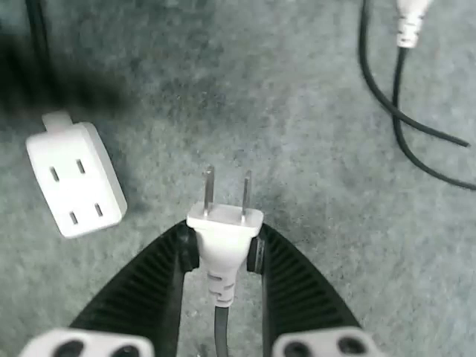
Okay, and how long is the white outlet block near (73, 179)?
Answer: About 64 millimetres
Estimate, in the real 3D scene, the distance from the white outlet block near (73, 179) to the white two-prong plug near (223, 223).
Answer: About 92 millimetres
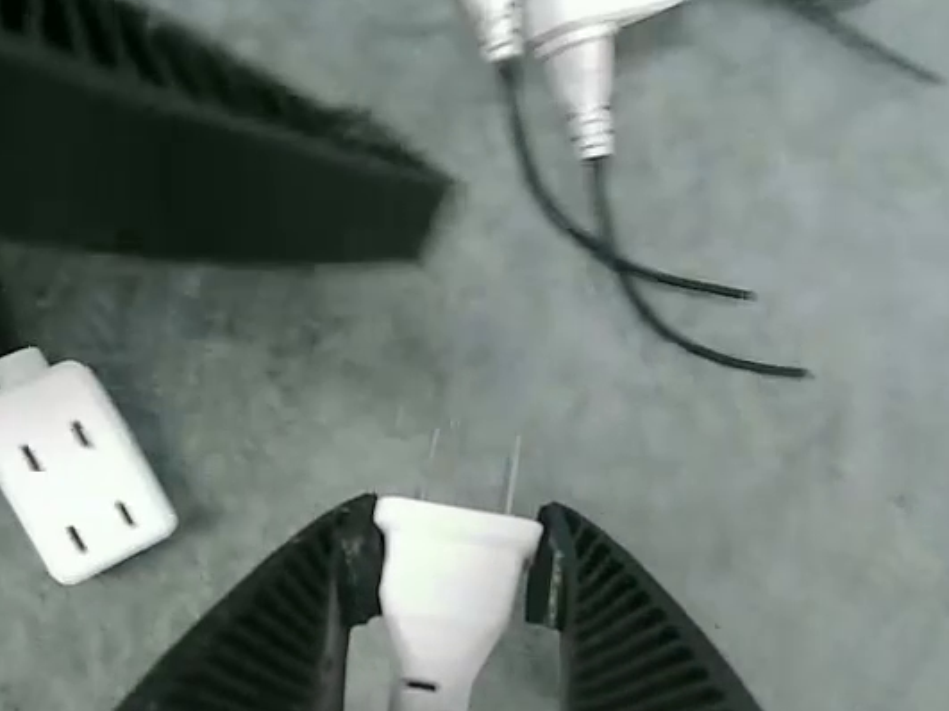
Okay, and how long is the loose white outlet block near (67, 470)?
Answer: About 57 millimetres
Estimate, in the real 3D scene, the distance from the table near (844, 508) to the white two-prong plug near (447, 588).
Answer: About 240 millimetres
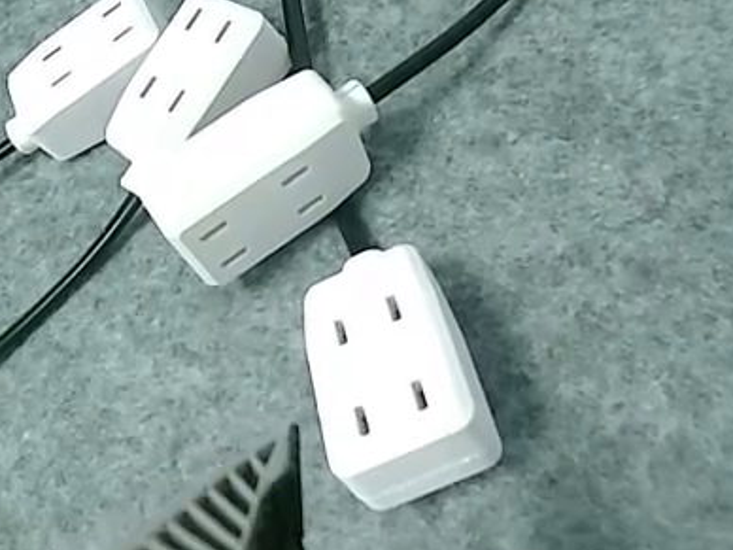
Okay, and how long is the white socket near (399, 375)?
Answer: About 48 millimetres
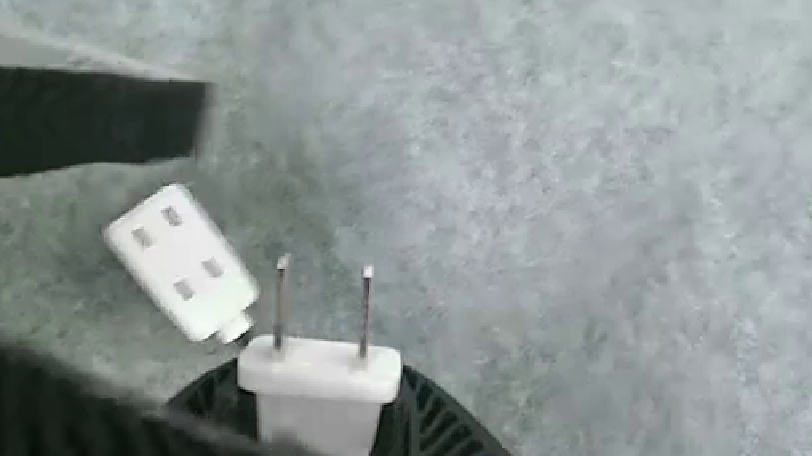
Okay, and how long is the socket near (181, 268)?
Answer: About 60 millimetres
